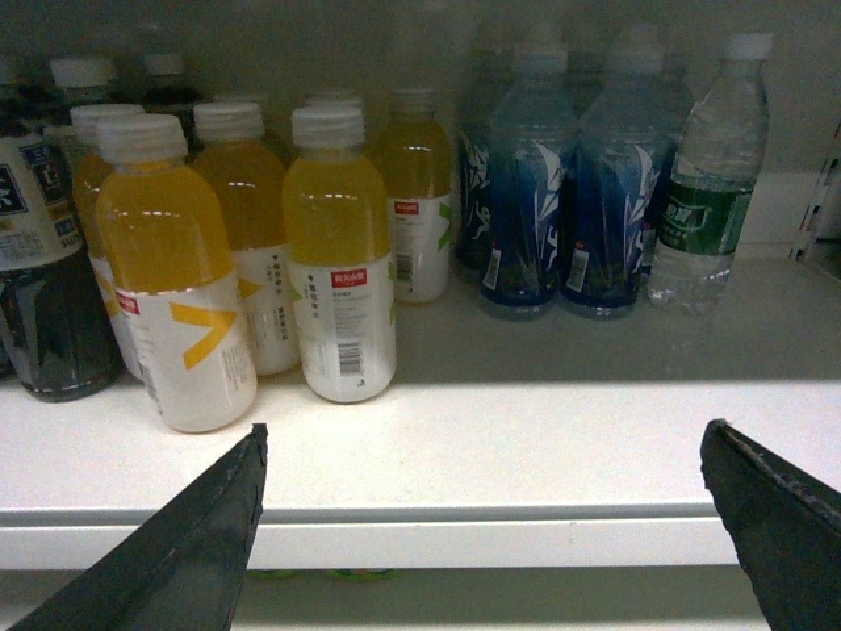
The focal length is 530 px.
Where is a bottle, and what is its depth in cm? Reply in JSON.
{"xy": [159, 213], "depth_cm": 26.7}
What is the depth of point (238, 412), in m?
0.331
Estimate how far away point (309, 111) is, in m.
0.280
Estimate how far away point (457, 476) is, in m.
0.299
